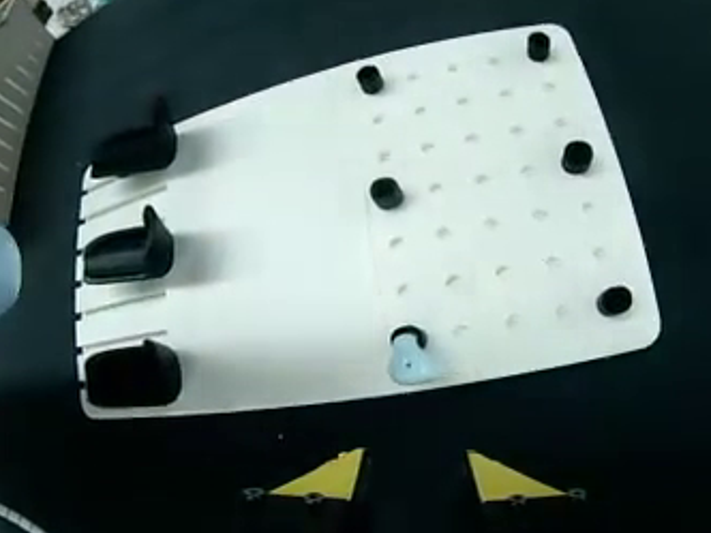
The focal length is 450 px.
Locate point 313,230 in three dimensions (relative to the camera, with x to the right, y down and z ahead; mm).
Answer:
(-19, -16, 199)

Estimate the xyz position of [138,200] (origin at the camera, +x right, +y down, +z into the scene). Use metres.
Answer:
(-0.127, -0.039, 0.239)

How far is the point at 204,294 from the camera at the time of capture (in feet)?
0.692

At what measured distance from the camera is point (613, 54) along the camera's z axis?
0.594ft

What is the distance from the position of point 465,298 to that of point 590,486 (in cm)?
9.4

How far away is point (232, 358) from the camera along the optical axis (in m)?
0.200

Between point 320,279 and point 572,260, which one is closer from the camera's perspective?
point 572,260

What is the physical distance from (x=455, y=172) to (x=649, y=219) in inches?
3.44

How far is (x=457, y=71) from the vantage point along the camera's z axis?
0.195 metres

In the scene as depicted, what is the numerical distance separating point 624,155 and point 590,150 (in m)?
0.028

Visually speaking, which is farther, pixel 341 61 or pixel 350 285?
pixel 341 61

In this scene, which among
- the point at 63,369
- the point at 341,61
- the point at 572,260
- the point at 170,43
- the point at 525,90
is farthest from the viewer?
the point at 170,43

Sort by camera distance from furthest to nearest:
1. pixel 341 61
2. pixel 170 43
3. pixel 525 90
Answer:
pixel 170 43 > pixel 341 61 > pixel 525 90

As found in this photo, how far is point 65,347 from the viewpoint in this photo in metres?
0.250

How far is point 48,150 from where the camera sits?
0.999ft

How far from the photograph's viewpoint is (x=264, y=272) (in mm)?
203

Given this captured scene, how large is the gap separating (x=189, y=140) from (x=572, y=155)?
0.643 ft

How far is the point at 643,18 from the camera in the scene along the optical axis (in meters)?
0.180

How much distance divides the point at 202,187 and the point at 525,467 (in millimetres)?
203

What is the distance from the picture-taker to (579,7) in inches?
7.56

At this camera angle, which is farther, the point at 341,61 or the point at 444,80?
the point at 341,61

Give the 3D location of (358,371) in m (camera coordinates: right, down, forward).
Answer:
(0.001, 0.043, 0.181)
